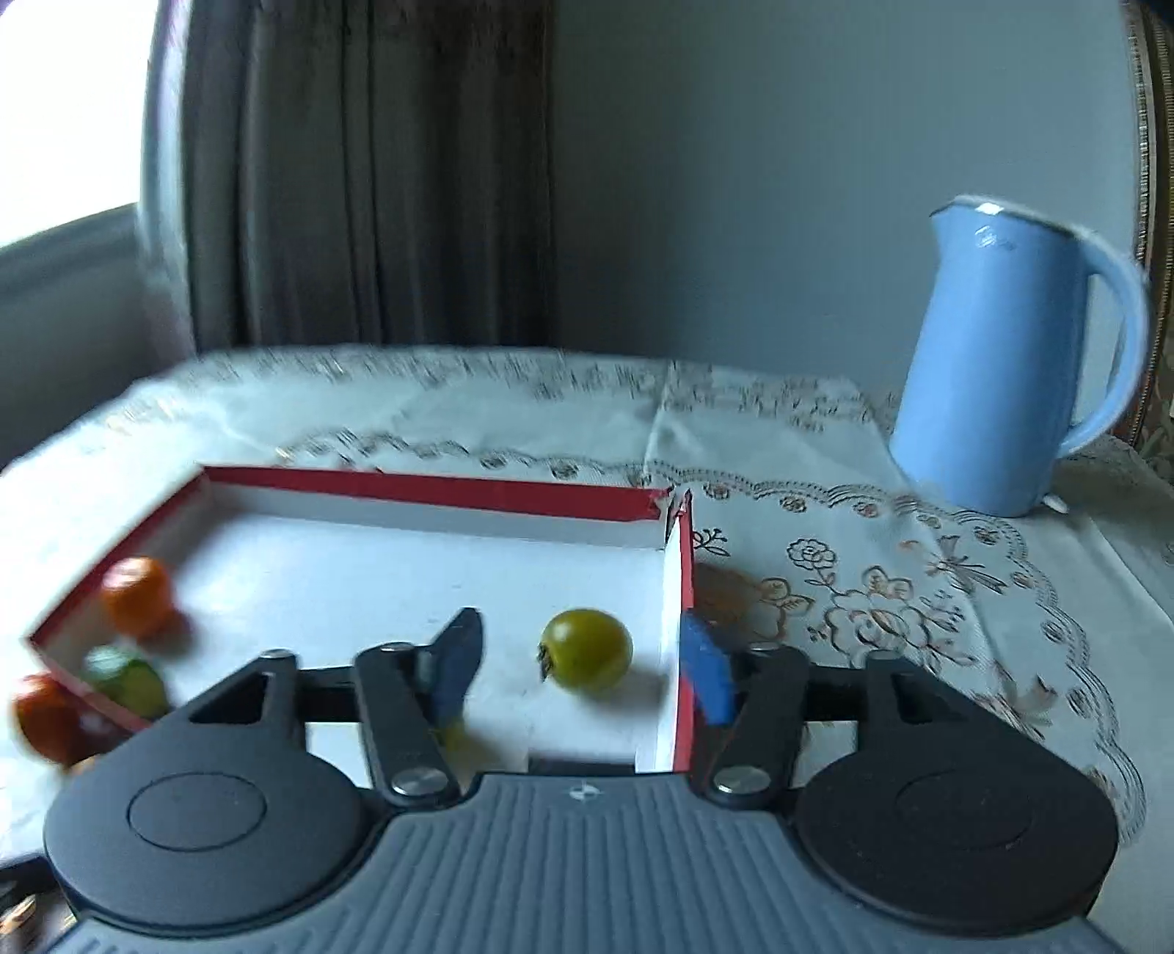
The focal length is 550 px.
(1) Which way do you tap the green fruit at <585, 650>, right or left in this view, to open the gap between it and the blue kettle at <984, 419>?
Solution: left
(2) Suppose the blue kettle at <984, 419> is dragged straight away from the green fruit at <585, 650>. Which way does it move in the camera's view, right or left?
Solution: right
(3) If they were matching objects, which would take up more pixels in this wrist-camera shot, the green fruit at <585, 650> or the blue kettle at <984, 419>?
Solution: the green fruit
